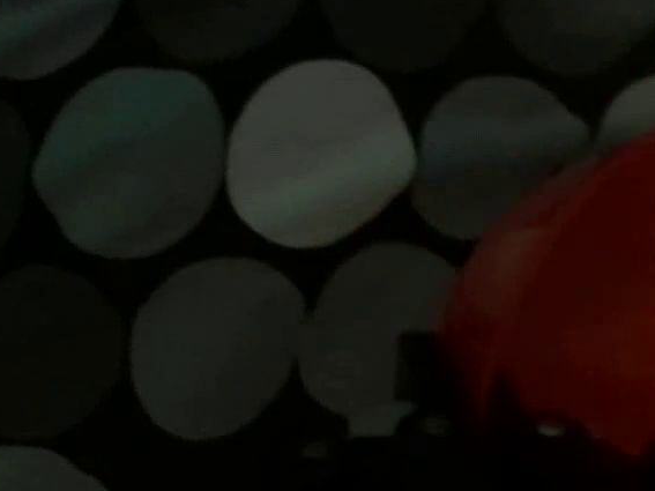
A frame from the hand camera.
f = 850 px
### Is pixel (470, 392) in front of pixel (385, 373), as seen from the camera?
yes

### Pixel (222, 302) from pixel (95, 233), distance? A rough figure will do.
0.04 meters

### Kindly provide the distance between pixel (278, 225) and pixel (443, 16). A rough figure will do.
0.08 meters

### Need depth of pixel (443, 16) from the camera. A rough figure will do.
0.26 meters

